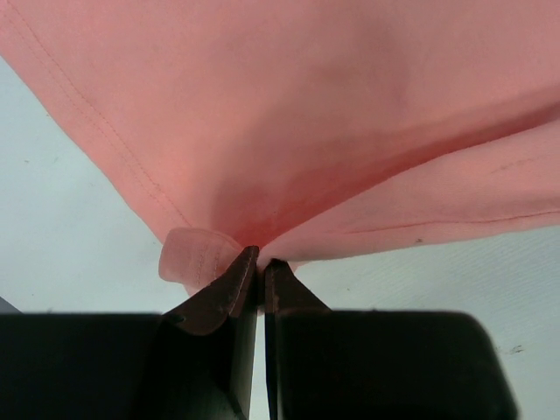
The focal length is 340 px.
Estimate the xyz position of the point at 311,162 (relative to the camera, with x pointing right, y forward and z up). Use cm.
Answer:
(1.9, 18.2, 2.8)

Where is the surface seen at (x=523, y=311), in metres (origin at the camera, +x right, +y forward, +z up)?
(0.153, 0.209, -0.059)

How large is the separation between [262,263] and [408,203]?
89mm

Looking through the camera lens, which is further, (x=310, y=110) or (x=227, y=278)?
(x=310, y=110)

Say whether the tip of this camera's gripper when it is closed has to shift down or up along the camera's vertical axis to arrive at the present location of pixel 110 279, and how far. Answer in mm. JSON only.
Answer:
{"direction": "down", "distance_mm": 28}

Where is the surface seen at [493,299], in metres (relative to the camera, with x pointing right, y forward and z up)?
(0.134, 0.208, -0.052)

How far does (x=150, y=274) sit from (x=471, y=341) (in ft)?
0.751

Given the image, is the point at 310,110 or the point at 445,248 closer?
the point at 310,110

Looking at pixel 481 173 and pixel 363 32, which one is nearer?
pixel 363 32

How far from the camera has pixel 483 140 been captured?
0.164 metres

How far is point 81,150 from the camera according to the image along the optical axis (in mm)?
197

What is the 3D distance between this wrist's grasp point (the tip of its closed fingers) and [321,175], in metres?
0.060

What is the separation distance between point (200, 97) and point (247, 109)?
0.024m

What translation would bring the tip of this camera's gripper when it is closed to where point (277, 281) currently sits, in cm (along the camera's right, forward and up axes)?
(0.6, -4.9, -0.2)

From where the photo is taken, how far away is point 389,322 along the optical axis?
33mm

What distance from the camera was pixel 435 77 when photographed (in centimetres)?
15.4

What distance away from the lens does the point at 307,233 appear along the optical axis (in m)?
0.167

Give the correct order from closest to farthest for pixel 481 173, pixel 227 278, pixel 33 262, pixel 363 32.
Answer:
pixel 227 278 → pixel 363 32 → pixel 481 173 → pixel 33 262

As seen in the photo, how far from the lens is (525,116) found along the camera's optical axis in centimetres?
15.7

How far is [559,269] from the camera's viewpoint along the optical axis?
0.193 m

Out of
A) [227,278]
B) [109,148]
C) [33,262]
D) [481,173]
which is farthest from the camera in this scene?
[33,262]

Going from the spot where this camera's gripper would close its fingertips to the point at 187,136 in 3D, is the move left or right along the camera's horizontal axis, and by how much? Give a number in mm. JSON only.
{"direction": "left", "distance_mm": 42}

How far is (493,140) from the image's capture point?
0.538 feet

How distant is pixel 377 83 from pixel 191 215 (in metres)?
0.126

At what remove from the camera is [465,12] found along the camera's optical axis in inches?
5.55

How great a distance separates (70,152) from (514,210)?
244 millimetres
